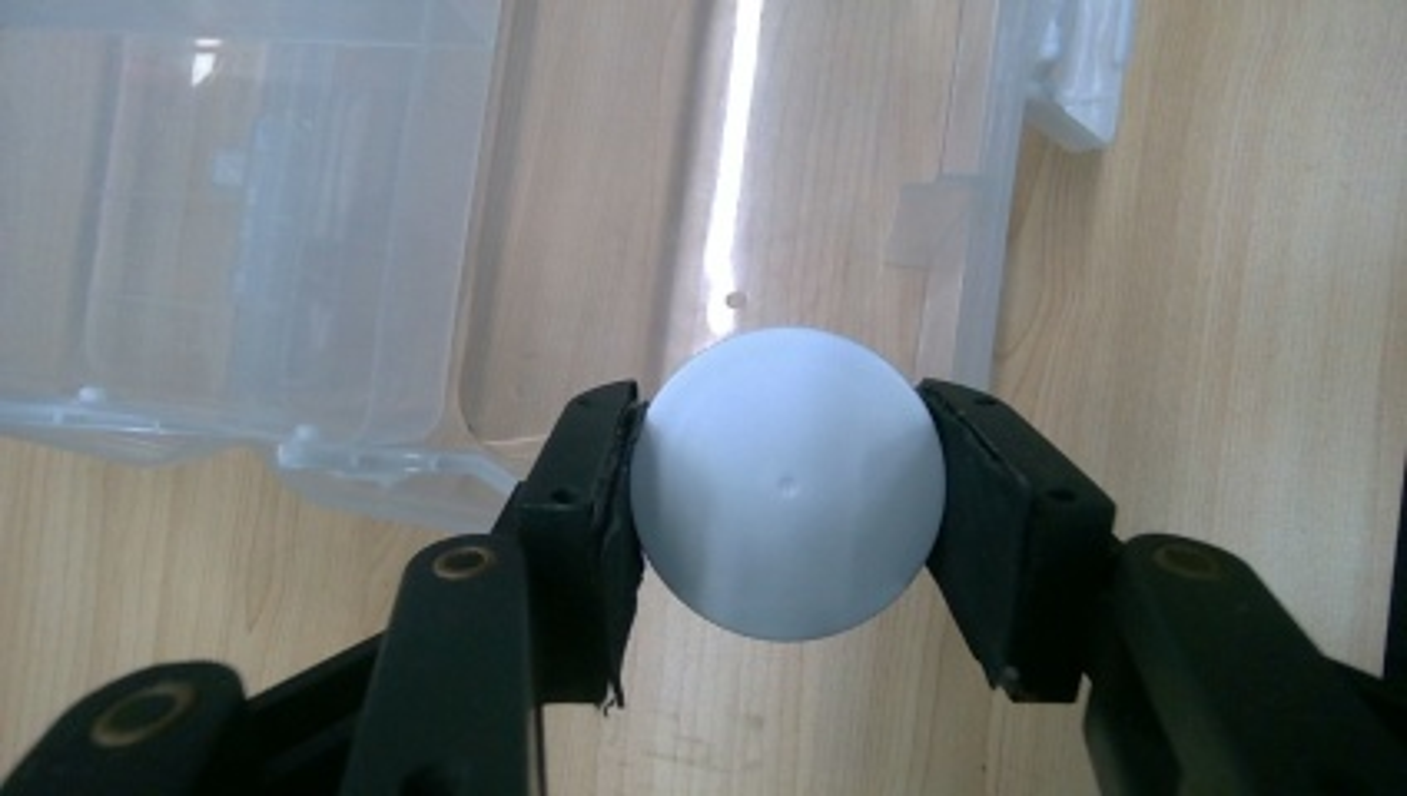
Ignore everything else; how wide is the white ball? (Unit: cm) Approximately 3.9 centimeters.
The white ball — depth? (Unit: cm) Approximately 8.7 centimeters.
